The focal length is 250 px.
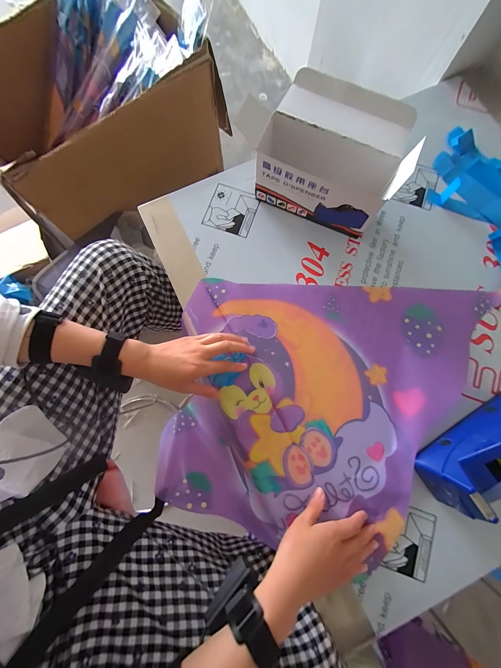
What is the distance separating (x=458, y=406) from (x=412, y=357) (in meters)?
0.103

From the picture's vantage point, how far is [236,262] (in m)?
0.504

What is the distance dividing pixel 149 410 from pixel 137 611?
23.07 inches

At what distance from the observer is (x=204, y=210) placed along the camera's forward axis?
1.549 ft

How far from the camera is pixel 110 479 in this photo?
411 millimetres

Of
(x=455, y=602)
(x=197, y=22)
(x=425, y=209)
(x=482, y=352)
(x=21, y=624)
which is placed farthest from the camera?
(x=455, y=602)

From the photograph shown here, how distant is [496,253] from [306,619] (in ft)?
2.218

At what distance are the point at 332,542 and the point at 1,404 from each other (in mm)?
467

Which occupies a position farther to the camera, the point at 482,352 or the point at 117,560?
the point at 482,352

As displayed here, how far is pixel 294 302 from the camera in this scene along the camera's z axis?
43.8cm

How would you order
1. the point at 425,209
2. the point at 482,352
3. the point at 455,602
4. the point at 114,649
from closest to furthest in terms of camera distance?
the point at 114,649 < the point at 482,352 < the point at 425,209 < the point at 455,602

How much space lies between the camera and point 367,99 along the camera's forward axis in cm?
38.0

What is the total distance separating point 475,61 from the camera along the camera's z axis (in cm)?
51.8

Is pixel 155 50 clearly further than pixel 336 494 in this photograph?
Yes

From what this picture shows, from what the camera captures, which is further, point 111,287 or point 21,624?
point 111,287

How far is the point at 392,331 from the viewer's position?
0.429 metres

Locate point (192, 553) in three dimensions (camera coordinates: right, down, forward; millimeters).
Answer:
(-87, 327, 365)

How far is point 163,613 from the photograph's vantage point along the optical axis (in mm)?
302

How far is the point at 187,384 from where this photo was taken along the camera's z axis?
36.4cm

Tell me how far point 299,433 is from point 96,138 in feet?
2.549

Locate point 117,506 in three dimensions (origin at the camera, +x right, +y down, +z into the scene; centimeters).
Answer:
(-21.5, 27.9, 39.7)

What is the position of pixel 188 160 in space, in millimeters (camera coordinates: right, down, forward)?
(-171, -483, 683)

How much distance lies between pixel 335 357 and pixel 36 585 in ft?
1.548
